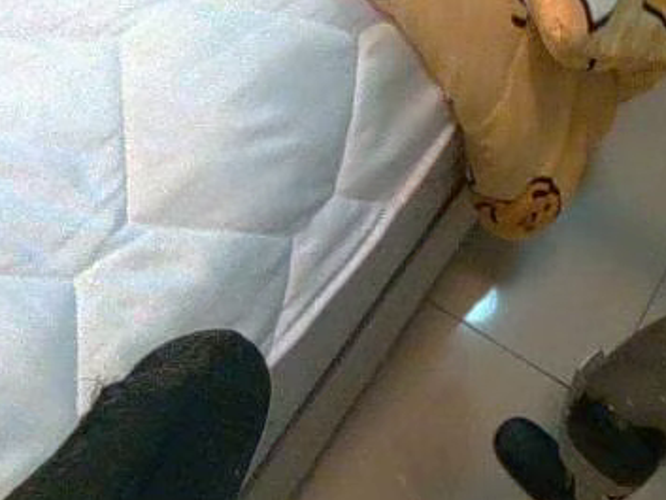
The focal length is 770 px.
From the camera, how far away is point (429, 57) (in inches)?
16.45

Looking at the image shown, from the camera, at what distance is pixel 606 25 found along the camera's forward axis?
45.6 centimetres

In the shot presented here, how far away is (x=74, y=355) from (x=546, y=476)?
2.042 ft

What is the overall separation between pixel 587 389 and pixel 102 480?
0.647 meters

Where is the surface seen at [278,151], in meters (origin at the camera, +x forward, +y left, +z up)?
(0.376, 0.025, 0.045)

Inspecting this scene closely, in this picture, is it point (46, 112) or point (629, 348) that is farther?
point (629, 348)

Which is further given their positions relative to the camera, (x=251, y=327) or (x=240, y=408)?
(x=251, y=327)

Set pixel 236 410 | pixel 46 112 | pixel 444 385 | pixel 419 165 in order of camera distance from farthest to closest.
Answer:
1. pixel 444 385
2. pixel 419 165
3. pixel 46 112
4. pixel 236 410

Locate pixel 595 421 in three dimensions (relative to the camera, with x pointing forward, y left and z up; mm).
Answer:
(613, -220, -145)

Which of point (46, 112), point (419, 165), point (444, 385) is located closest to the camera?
point (46, 112)

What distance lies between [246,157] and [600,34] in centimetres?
22.9

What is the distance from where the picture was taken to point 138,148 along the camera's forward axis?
1.140ft

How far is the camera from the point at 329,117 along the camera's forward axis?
39.3 cm

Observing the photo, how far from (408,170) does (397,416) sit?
475 millimetres

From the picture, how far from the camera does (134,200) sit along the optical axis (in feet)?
1.128

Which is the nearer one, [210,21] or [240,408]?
[240,408]

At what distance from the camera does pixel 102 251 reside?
336 mm

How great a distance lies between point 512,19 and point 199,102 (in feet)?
0.594

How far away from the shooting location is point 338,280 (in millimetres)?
432

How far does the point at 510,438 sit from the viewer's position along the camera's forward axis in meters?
0.832

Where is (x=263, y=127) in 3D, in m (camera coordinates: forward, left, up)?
(0.370, 0.031, 0.056)

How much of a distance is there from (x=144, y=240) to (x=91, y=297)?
3.2cm

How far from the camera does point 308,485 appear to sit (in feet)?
2.726
